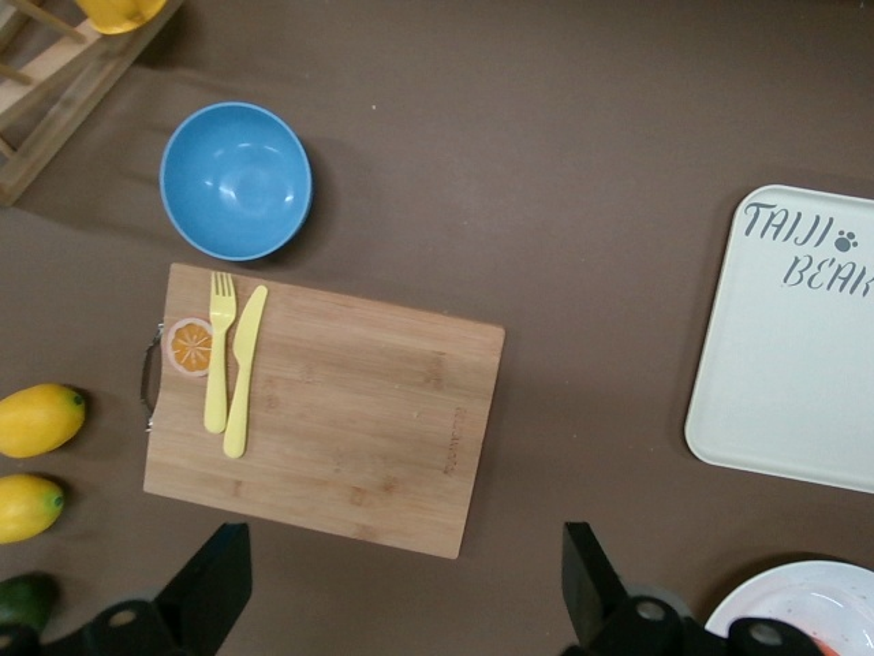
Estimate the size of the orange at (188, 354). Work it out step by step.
Real size: about 5.7 cm
Edge pixels: (188, 317), (188, 375)
Size in the image = 375 - 317 = 58 px
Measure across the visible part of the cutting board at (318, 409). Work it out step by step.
Real size: about 32.7 cm
Edge pixels: (160, 376), (481, 443)
Size in the image = sqrt((481 - 160)^2 + (443 - 376)^2) = 328 px
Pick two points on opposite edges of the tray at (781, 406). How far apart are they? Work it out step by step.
Real size: about 26.9 cm
Edge pixels: (776, 474), (825, 193)
Size in the image = sqrt((825 - 776)^2 + (474 - 193)^2) = 285 px
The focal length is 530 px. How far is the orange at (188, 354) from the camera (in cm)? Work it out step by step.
Distance from the camera = focal length * real size / size in the image = 530 * 5.7 / 58 = 52.1 cm
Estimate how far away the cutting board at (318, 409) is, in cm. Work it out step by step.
Distance from the camera = focal length * real size / size in the image = 530 * 32.7 / 328 = 52.8 cm
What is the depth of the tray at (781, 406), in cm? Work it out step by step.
Distance from the camera = focal length * real size / size in the image = 530 * 26.9 / 285 = 50.0 cm
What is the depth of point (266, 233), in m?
0.498
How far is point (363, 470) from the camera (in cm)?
52.5
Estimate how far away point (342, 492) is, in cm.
52.9
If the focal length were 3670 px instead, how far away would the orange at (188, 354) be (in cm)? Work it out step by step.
Distance from the camera = focal length * real size / size in the image = 3670 * 5.7 / 58 = 360.7 cm
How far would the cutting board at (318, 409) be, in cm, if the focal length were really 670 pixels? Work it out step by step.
Distance from the camera = focal length * real size / size in the image = 670 * 32.7 / 328 = 66.8 cm
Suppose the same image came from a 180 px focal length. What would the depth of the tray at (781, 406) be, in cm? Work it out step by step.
Distance from the camera = focal length * real size / size in the image = 180 * 26.9 / 285 = 17.0 cm
